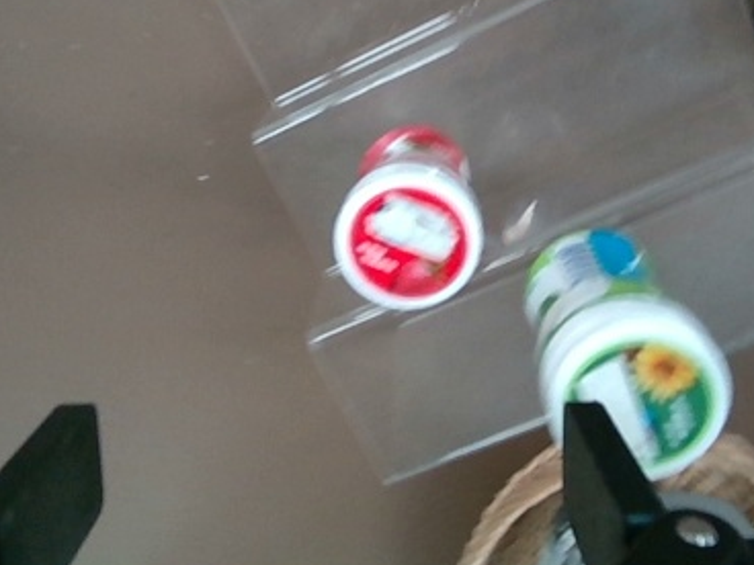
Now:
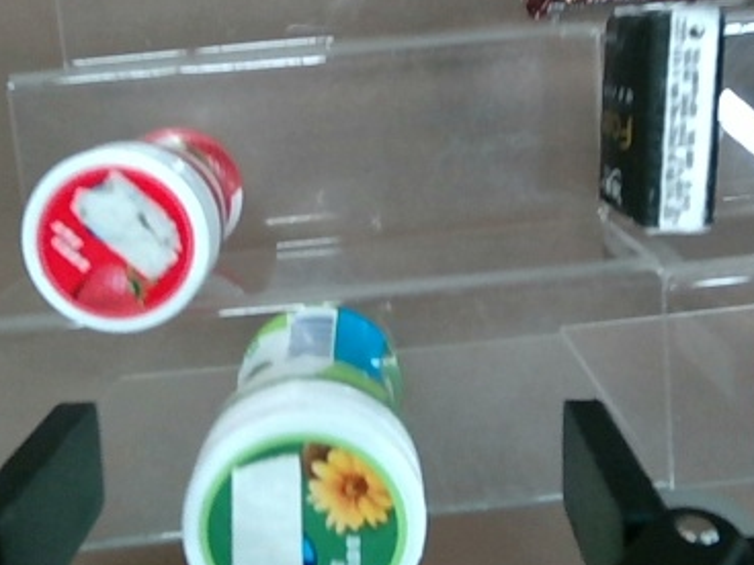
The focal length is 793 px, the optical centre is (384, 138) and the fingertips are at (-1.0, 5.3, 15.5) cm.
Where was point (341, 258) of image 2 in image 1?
[565, 187]
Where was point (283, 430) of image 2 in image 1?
[601, 347]
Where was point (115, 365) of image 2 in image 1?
[431, 327]
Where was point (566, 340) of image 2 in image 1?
out of view
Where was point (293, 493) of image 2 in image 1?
[622, 385]
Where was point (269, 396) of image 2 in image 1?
[577, 324]
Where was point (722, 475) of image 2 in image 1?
out of view
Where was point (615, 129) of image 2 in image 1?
out of view
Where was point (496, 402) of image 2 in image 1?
[733, 261]
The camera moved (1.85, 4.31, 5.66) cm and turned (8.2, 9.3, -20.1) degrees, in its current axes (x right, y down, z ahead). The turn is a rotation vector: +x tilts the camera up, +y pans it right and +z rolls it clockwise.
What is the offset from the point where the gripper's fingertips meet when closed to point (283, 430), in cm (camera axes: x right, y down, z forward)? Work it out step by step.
Match in image 1: (601, 347)
Lens distortion: small
Without the rotation = (601, 347) rotated by (-8.2, -9.3, 20.1) degrees = (371, 508)
Parallax in x = 371 − 283 = 88 px
Pixels from centre = 371 − 384 = -13 px
Depth = (focal length × move right − pixels from centre × move ahead) / parallax = (793 × 1.85 − (-13) × 5.66) / 88 = (1467.05 − (-73.58)) / 88 = 1540.63 / 88 = 17.5 cm
Right of the camera = (x − centre x) × depth / focal length = (283 − 384) × 17.5 / 793 = -2.2 cm
Down from the camera = (y − centre y) × depth / focal length = (430 − 138) × 17.5 / 793 = 6.4 cm
From the fingertips = (right, down, depth) − fingertips = (-2.2, 6.4, 17.5) − (-1.0, 5.3, 15.5) = (-1.2, 1.1, 2.0) cm
Between the fingers? no
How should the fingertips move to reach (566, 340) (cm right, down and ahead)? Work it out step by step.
Match in image 1: out of view, so can't triangulate
Depth ≈ 26.8 cm
Right of the camera = (x − centre x) × depth / focal length = (566 − 384) × 26.8 / 793 = 6.2 cm
Down from the camera = (y − centre y) × depth / focal length = (340 − 138) × 26.8 / 793 = 6.8 cm
From the fingertips = (right, down, depth) − fingertips = (6.2, 6.8, 26.8) − (-1.0, 5.3, 15.5) = (7.2, 1.5, 11.3) cm
Between the fingers? no
